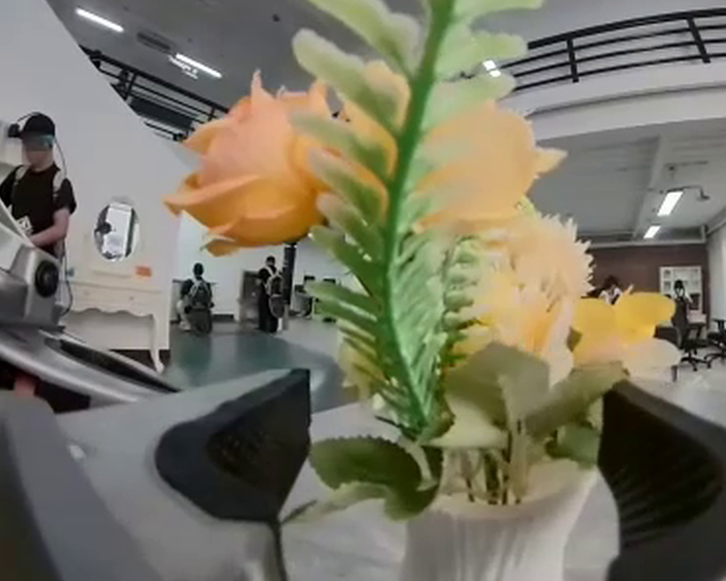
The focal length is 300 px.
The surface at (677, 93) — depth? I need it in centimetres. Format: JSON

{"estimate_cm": 169}

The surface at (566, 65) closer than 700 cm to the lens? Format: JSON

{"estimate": true}

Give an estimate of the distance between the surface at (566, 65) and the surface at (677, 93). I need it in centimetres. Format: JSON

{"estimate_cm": 172}

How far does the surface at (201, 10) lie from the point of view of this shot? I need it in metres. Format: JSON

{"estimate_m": 6.59}

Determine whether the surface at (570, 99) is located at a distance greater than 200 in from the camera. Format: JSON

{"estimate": false}

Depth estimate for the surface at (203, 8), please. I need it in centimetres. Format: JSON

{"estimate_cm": 652}

